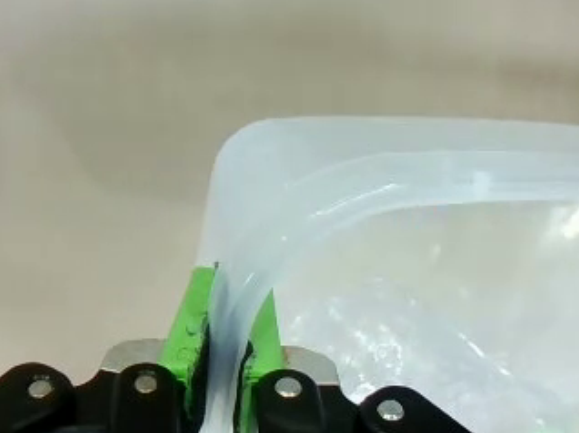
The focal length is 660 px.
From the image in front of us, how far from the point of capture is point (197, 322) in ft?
0.430

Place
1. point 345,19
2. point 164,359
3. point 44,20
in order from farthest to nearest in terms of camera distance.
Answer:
point 345,19
point 44,20
point 164,359

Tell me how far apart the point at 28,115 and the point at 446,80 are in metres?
0.235

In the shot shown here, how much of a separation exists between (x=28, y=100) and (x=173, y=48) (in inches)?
3.11

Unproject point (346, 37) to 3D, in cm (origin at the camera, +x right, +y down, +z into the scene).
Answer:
(3.2, -9.6, 34.7)

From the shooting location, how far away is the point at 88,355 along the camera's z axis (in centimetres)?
37.5

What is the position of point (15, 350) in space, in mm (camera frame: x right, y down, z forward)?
(-158, 82, 360)

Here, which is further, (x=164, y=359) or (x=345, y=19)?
(x=345, y=19)

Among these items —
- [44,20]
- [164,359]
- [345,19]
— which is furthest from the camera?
[345,19]

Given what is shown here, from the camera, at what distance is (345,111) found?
1.186ft

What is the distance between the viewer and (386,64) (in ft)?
1.180

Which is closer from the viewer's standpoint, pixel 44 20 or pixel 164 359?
pixel 164 359

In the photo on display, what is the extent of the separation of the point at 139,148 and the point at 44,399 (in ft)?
0.814

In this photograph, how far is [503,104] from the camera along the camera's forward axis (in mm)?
394

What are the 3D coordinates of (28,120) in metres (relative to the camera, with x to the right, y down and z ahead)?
(-0.131, -0.047, 0.312)

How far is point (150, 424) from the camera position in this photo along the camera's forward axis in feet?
0.319

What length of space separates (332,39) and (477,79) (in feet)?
0.324

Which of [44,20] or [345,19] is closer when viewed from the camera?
[44,20]

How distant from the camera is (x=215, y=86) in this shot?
0.335 m

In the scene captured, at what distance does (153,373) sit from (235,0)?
252 mm

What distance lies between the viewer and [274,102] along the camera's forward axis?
0.346 m

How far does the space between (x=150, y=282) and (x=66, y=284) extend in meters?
0.047

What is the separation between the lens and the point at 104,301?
1.193 ft
